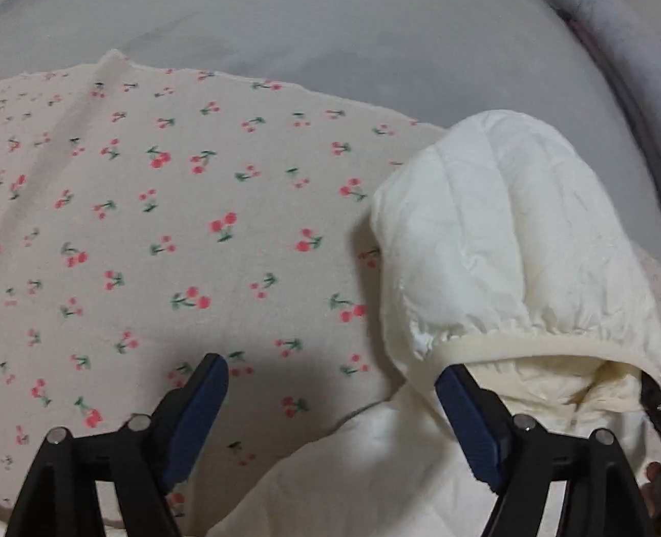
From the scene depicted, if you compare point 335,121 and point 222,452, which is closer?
point 222,452

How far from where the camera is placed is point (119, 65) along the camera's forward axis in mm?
145

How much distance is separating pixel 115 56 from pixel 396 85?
20.0 cm

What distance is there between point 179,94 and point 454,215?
16.0cm

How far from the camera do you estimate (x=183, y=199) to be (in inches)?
5.19

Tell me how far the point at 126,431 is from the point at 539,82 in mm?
408

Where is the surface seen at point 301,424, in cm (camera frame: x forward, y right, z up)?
(11.5, -1.2, -6.3)

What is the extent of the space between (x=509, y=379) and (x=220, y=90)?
0.20 meters

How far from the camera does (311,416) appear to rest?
116mm

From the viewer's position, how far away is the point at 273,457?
110 millimetres

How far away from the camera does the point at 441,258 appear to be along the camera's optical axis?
4.20 inches

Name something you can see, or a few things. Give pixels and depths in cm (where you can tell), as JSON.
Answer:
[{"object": "cherry-print blanket", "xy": [139, 220], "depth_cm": 12.5}, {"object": "white puffer jacket", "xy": [492, 240]}]

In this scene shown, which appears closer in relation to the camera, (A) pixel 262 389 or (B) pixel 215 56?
(A) pixel 262 389

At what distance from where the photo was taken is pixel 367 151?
156 millimetres

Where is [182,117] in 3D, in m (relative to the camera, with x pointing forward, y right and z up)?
(0.143, -0.080, 0.082)

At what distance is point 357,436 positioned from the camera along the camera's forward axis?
4.36 inches

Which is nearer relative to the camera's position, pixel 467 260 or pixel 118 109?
pixel 467 260

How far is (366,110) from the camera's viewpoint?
0.538ft
